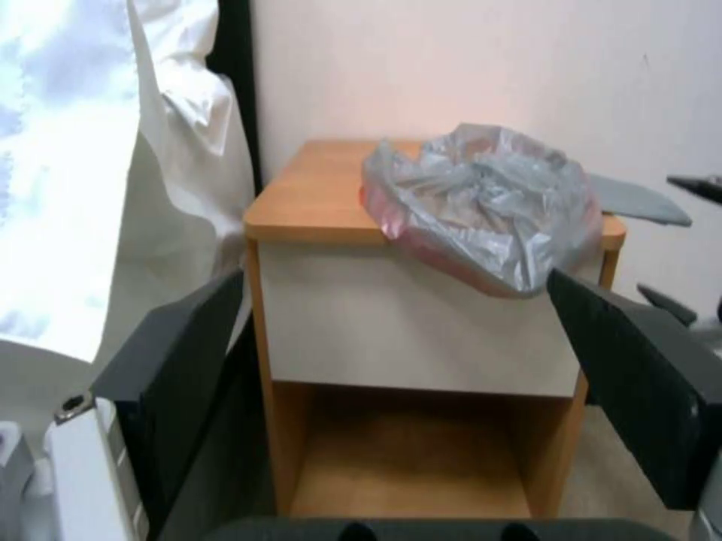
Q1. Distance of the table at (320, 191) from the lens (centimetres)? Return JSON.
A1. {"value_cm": 45.0}

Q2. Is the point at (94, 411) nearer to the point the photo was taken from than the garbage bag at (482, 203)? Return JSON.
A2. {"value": true}

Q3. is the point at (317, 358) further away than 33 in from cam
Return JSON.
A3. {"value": false}

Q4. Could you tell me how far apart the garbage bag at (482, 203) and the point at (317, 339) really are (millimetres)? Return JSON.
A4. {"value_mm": 212}

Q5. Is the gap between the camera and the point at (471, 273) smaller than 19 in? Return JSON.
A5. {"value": true}

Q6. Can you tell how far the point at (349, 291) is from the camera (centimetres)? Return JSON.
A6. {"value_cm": 40.3}

